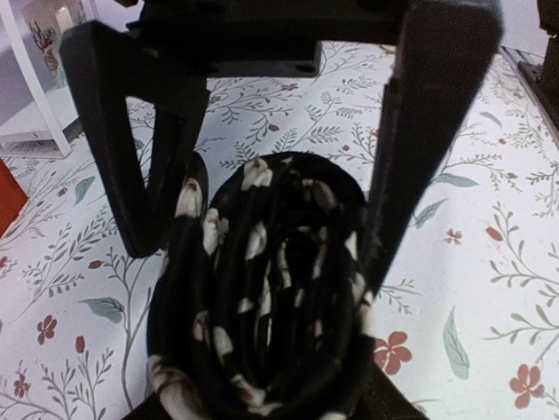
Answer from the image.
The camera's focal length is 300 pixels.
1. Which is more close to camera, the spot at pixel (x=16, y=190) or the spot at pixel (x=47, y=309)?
spot at pixel (x=47, y=309)
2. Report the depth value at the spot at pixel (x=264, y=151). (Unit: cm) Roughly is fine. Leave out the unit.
21
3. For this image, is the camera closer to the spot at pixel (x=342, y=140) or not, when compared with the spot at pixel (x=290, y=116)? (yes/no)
Yes.
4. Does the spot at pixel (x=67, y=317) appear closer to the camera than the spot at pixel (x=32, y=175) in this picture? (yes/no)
Yes.
